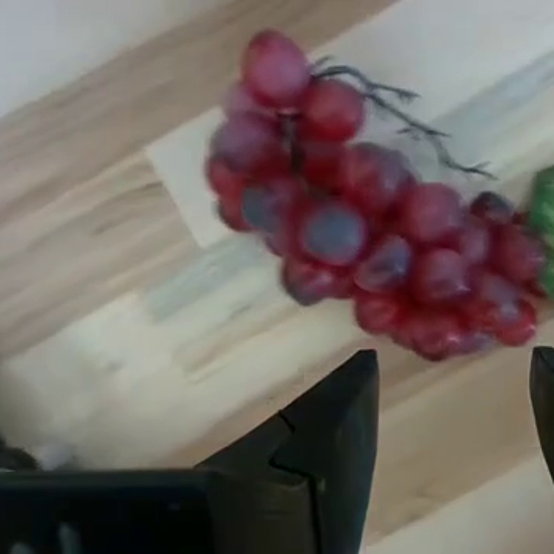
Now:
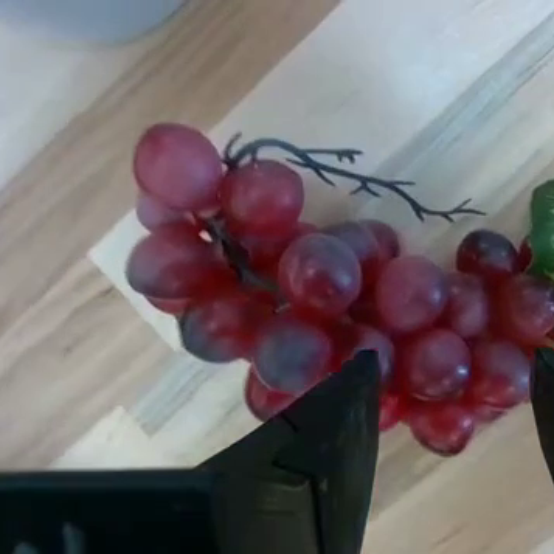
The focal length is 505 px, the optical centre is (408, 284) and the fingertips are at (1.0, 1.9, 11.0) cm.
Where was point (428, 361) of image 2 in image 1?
[436, 270]
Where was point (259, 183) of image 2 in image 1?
[336, 98]
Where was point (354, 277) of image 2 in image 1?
[395, 186]
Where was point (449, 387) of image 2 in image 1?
[449, 296]
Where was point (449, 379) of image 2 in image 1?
[449, 291]
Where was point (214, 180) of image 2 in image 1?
[301, 86]
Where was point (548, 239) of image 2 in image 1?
[543, 206]
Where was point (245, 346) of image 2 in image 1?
[292, 226]
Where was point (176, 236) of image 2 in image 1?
[258, 123]
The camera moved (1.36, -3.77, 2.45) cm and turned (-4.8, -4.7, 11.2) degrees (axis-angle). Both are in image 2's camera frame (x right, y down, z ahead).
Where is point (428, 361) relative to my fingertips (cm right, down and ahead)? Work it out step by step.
Match in image 1: (436, 270)
Lens distortion: small
Corrected for the turn = (436, 270) rotated by (4.8, 4.7, -11.2) degrees = (470, 218)
Disparity in y = 218 - 361 = -143 px
Pixels from centre = 218 - 284 = -66 px
Depth = (focal length · move down - pixels from centre · move ahead) / disparity = (505 · (-3.77) - (-66) · 2.45) / (-143) = (-1903.85 - (-161.7)) / (-143) = -1742.15 / (-143) = 12.2 cm
Right of the camera = (x - centre x) · depth / focal length = (428 - 408) · 12.2 / 505 = 0.5 cm
Down from the camera = (y - centre y) · depth / focal length = (361 - 284) · 12.2 / 505 = 1.9 cm
From the fingertips = (right, down, depth) - fingertips = (0.5, 1.9, 12.2) - (1.0, 1.9, 11.0) = (-0.5, 0.0, 1.2) cm
Between the fingers? maybe
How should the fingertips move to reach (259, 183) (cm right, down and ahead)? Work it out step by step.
Match in image 1: (336, 98)
Lens distortion: small
Corrected for the turn = (336, 98) rotated by (4.8, 4.7, -11.2) degrees = (336, 65)
Disparity in y = 65 - 183 = -118 px
Pixels from centre = 65 - 284 = -219 px
Depth = (focal length · move down - pixels from centre · move ahead) / disparity = (505 · (-3.77) - (-219) · 2.45) / (-118) = (-1903.85 - (-536.55)) / (-118) = -1367.3 / (-118) = 11.6 cm
Right of the camera = (x - centre x) · depth / focal length = (259 - 408) · 11.6 / 505 = -3.4 cm
Down from the camera = (y - centre y) · depth / focal length = (183 - 284) · 11.6 / 505 = -2.3 cm
From the fingertips = (right, down, depth) - fingertips = (-3.4, -2.3, 11.6) - (1.0, 1.9, 11.0) = (-4.4, -4.2, 0.6) cm
Between the fingers? no
